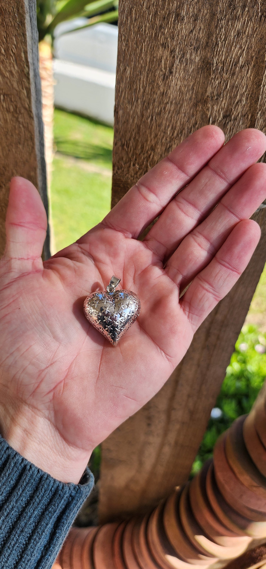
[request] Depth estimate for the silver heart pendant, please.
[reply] 0.243 m
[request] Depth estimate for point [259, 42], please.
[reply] 0.209 m
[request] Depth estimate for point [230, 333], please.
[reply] 0.267 m
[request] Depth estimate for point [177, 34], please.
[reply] 0.213 m
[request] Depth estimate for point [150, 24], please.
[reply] 0.213 m
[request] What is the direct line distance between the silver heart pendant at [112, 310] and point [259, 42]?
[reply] 0.136 m
